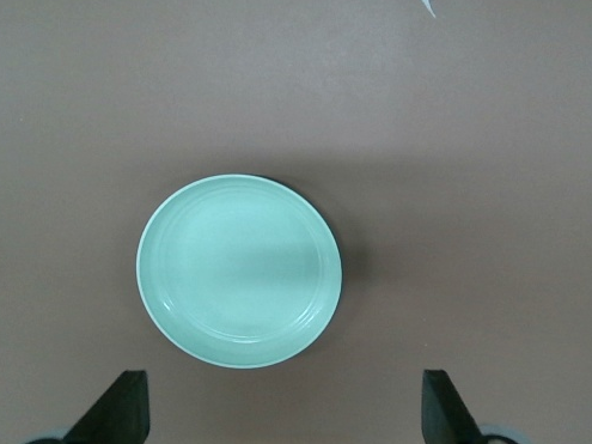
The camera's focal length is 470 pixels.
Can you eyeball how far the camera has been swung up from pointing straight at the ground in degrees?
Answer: 15 degrees
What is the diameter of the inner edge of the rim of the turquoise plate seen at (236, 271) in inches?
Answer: 7 inches
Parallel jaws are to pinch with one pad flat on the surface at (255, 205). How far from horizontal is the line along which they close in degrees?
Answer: 86 degrees
